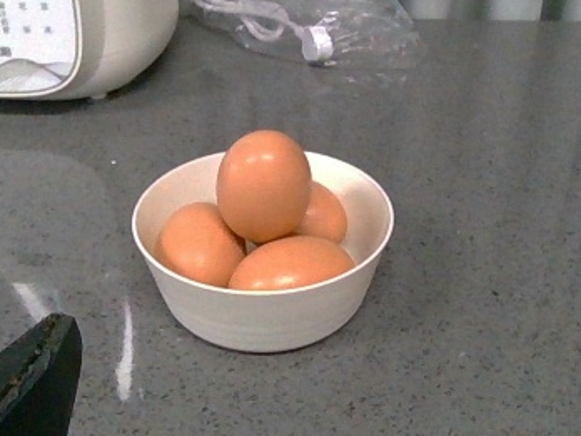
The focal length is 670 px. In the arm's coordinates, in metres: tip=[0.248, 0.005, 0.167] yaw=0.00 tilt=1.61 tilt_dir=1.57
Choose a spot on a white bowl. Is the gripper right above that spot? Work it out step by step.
White bowl: pixel (247, 318)
Where the gripper would land: below the image
Gap right in the image: about -0.026 m
Gap up in the image: about 0.136 m
Image right, in the arm's axes = (cos(yaw), sin(yaw)) = (cos(0.00), sin(0.00)) = (1.000, 0.000)
Image up, in the arm's axes = (-sin(yaw), cos(yaw)) = (0.000, 1.000)
Move = gap right * image right + gap up * image up = -0.026 * (1.000, 0.000) + 0.136 * (0.000, 1.000) = (-0.026, 0.136) m
New position = tip + move = (0.248, 0.005) + (-0.026, 0.136) = (0.222, 0.141) m
Length of the move = sqrt((-0.026)^2 + 0.136^2) = 0.138 m
Lined up (within 0.02 m)? 0.138 >= 0.02, so no
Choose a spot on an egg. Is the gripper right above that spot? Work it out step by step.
Egg: pixel (266, 186)
Where the gripper would land: below the image
Gap right in the image: about -0.018 m
Gap up in the image: about 0.172 m
Image right, in the arm's axes = (cos(yaw), sin(yaw)) = (cos(0.00), sin(0.00)) = (1.000, 0.000)
Image up, in the arm's axes = (-sin(yaw), cos(yaw)) = (0.000, 1.000)
Move = gap right * image right + gap up * image up = -0.018 * (1.000, 0.000) + 0.172 * (0.000, 1.000) = (-0.018, 0.172) m
New position = tip + move = (0.248, 0.005) + (-0.018, 0.172) = (0.230, 0.177) m
Length of the move = sqrt((-0.018)^2 + 0.172^2) = 0.173 m
Lined up (within 0.02 m)? 0.173 >= 0.02, so no
